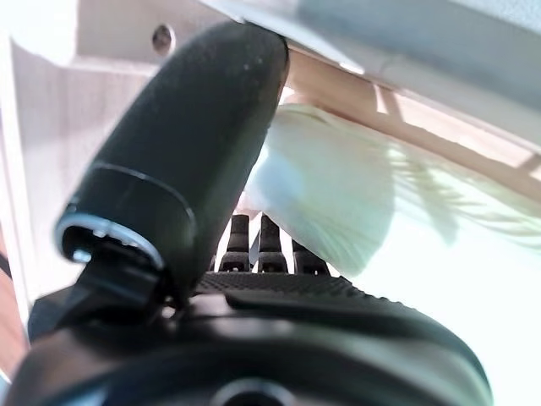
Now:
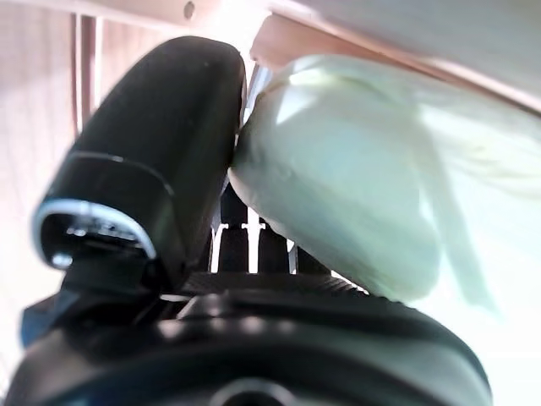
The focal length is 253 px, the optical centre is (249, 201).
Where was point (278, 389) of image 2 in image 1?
moved
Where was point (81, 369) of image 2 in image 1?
on the gripper
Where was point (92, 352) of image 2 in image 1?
on the gripper
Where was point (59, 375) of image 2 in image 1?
on the gripper
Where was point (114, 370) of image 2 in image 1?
on the gripper
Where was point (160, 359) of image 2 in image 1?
on the gripper
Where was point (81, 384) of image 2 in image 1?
on the gripper
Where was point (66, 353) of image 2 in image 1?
on the gripper
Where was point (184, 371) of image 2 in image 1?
on the gripper
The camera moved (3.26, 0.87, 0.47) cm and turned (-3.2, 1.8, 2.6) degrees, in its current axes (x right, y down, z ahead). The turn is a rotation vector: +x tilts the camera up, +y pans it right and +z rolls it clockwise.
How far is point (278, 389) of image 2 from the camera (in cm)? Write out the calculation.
Same point in image 1: it moved, so can't triangulate
Depth: about 4.2 cm
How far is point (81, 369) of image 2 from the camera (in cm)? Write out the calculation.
Same point in image 1: it moves with the camera, so can't triangulate
Depth: about 4.1 cm
